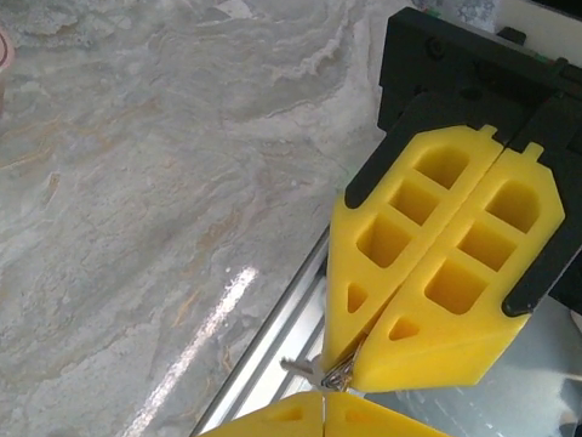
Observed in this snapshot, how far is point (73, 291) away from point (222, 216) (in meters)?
0.13

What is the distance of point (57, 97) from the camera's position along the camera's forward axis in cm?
35.9

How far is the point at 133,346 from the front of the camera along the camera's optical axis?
1.173 feet

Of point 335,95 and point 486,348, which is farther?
point 335,95

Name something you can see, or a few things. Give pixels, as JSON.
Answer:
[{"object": "key", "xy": [318, 376]}]

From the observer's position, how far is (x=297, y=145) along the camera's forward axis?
46.8cm

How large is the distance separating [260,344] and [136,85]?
23.7 cm

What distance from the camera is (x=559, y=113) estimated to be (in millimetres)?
112

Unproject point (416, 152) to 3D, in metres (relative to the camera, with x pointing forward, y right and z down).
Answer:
(0.116, 0.031, -0.016)

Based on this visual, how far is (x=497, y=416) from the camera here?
0.57m

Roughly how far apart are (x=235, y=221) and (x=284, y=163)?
0.08 meters

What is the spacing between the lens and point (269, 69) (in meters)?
0.47

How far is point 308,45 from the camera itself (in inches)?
19.54

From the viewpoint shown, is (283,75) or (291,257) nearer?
(291,257)

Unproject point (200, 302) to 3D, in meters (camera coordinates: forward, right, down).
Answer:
(0.390, -0.073, 0.069)

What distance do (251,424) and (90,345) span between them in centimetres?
30.6

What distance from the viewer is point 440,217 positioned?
107 mm

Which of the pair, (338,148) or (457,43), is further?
(338,148)
